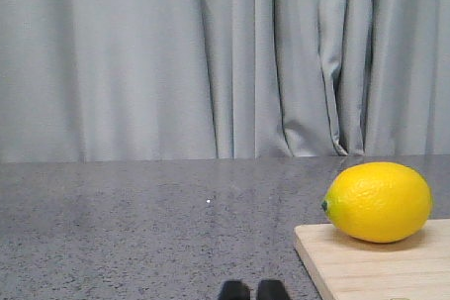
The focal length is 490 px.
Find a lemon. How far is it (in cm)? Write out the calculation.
Pixel: (379, 201)
Edges: (323, 202), (432, 202)
Span in the image = 432 - 323 = 109 px
Real span ~ 8.5 cm
Depth = focal length * real span / span in the image = 490 * 8.5 / 109 = 38.2 cm
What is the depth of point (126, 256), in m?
0.416
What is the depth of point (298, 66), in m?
0.715
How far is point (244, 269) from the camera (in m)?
0.394
